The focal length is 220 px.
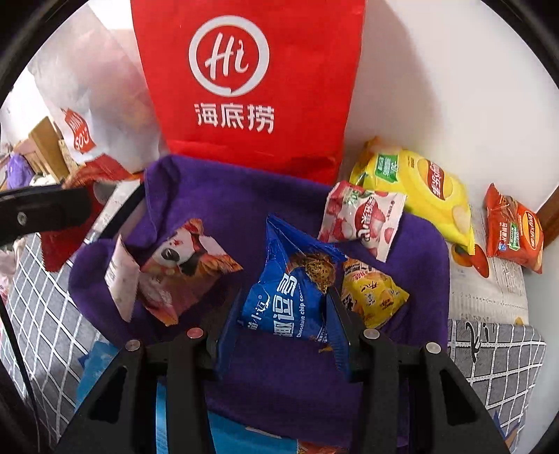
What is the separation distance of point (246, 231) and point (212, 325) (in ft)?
0.452

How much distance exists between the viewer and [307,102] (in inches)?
6.09

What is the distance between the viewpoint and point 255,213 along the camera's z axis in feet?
0.732

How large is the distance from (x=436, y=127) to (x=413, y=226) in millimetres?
163

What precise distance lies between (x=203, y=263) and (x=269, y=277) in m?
0.053

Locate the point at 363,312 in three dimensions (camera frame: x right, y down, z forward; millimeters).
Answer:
(50, 48, 125)

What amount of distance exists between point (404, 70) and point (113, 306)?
40.4 cm

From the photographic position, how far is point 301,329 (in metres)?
0.101

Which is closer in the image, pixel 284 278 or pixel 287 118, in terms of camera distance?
pixel 284 278

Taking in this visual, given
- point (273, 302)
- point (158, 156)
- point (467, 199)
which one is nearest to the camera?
point (273, 302)

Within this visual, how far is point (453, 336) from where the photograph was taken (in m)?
0.145

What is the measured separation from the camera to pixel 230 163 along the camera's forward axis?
23.5cm

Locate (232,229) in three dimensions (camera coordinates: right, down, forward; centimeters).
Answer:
(-5.3, -0.8, 21.3)

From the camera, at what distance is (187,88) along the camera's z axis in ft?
0.549

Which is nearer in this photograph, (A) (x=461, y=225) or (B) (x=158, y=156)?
(A) (x=461, y=225)

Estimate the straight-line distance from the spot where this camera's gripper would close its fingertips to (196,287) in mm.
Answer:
66

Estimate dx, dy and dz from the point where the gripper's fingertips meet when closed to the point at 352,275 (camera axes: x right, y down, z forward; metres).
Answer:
(0.050, -0.008, 0.026)

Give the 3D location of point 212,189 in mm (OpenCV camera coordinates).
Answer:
(-83, -55, 235)

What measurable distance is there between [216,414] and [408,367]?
0.109 metres

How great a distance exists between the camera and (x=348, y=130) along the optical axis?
0.268 metres

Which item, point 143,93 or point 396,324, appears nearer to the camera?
point 396,324

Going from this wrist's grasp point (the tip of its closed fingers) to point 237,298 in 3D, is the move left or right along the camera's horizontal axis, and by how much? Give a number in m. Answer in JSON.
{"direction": "left", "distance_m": 0.025}

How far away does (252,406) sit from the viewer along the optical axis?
11.1 cm

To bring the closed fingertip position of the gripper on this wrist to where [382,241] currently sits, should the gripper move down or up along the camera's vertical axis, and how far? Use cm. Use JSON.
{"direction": "up", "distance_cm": 3.3}

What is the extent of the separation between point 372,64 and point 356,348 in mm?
283

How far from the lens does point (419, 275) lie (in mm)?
172

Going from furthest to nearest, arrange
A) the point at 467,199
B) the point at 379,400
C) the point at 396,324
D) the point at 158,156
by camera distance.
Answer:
the point at 158,156 > the point at 467,199 > the point at 396,324 > the point at 379,400
